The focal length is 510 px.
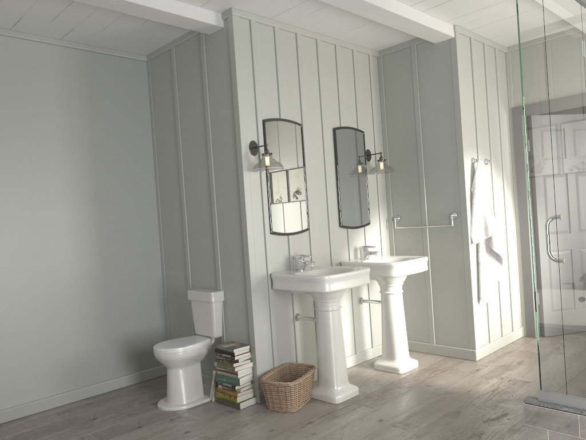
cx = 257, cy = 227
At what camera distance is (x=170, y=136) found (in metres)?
4.21

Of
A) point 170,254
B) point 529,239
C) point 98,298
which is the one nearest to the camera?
point 98,298

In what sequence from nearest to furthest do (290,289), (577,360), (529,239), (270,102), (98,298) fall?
(577,360) < (290,289) < (270,102) < (98,298) < (529,239)

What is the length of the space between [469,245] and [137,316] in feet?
9.29

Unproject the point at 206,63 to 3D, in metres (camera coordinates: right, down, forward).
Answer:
(-0.38, -1.23, 3.80)

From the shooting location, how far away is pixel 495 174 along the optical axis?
461 centimetres

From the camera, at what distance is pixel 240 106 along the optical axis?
3551mm

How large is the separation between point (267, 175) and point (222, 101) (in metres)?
0.63

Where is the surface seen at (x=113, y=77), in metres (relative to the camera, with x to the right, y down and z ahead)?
(-1.20, -1.24, 4.19)

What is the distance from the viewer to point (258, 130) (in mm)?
3656

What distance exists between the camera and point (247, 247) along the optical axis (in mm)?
3561

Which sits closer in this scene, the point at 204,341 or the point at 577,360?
the point at 577,360

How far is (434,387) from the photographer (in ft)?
12.0

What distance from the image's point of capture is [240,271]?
144 inches

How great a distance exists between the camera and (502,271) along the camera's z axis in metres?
4.63

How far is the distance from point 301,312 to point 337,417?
0.89 meters

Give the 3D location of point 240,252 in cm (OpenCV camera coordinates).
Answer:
(-13, 18, 364)

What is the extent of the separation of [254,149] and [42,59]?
5.76ft

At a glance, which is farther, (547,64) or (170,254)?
(170,254)

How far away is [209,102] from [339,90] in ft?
3.93

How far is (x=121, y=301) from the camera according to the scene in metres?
4.17

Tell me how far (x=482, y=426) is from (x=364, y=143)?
2484mm

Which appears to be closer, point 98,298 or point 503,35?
point 98,298
